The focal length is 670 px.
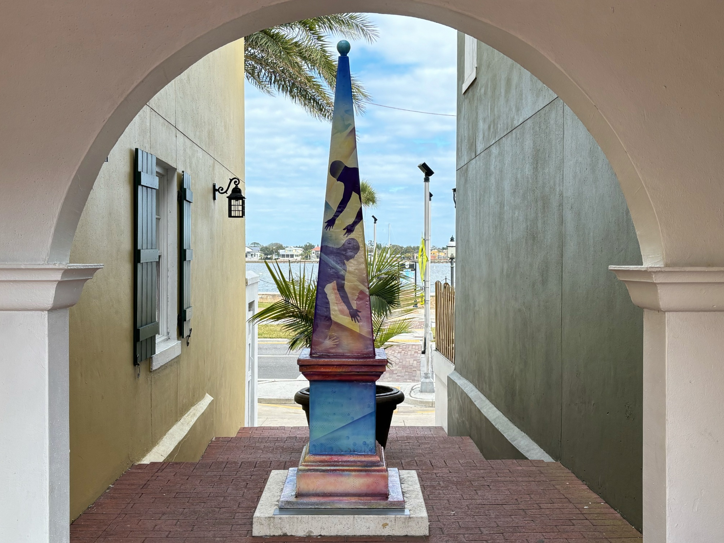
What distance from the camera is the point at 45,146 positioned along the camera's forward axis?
2.56 m

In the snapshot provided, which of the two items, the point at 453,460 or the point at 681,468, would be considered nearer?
the point at 681,468

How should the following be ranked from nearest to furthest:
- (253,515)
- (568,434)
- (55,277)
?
(55,277), (253,515), (568,434)

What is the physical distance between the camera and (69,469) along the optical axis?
3347mm

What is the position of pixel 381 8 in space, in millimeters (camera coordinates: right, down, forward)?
(82, -1102, 2808)

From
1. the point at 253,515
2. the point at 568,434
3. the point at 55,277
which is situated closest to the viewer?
the point at 55,277

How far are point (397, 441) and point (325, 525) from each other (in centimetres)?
324

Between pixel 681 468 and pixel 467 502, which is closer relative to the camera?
pixel 681 468

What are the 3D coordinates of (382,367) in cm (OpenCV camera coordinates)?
(13, 59, 411)

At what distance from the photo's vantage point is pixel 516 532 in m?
3.86

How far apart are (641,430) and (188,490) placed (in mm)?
2943

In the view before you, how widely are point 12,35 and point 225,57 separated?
6.91 meters

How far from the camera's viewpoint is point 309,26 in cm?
1207

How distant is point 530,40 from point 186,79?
5.00 meters

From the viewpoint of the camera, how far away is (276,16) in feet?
8.87

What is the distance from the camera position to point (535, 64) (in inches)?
107

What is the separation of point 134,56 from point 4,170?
0.66 m

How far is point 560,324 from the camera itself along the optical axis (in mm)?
5444

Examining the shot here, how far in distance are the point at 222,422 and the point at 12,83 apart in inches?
274

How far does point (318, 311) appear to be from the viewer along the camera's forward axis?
165 inches

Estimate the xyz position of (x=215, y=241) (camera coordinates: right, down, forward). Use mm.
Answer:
(-1937, -400, 8849)

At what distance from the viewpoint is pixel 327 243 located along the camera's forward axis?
4.17m
